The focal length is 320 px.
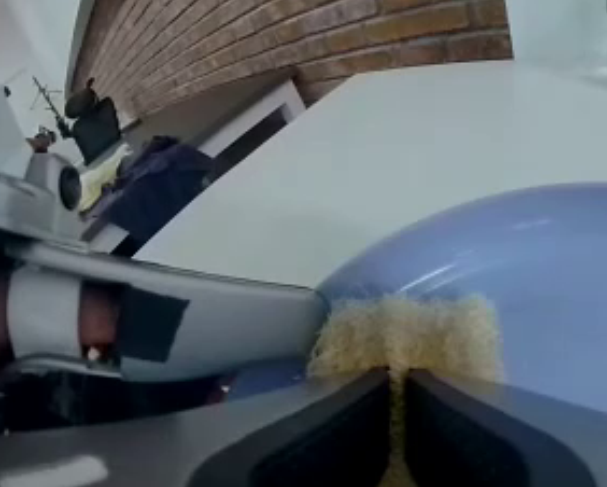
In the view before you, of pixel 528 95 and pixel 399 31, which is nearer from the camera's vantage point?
pixel 528 95

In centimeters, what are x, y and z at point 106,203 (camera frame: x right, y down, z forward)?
(-40.9, -7.3, 66.1)

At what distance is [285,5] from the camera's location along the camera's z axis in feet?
2.275

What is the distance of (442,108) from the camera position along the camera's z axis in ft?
0.901

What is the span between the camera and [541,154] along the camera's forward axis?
0.567 feet

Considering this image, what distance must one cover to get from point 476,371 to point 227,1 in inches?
41.92

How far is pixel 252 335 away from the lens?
0.121m

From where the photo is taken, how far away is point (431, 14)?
47.2 cm

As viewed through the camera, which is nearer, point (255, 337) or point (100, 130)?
point (255, 337)

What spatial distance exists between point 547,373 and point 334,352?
0.274 ft

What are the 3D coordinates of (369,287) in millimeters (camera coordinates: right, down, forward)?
(28, 20, 141)

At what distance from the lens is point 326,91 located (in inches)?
32.39

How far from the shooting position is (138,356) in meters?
0.101

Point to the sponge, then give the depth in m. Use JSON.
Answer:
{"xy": [403, 335], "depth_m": 0.114}

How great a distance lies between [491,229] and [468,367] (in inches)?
2.46

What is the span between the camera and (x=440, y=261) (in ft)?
0.448

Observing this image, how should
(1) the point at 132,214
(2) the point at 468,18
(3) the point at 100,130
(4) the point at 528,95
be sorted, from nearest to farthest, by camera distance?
1. (4) the point at 528,95
2. (2) the point at 468,18
3. (1) the point at 132,214
4. (3) the point at 100,130

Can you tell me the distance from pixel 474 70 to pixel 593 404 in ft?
1.172
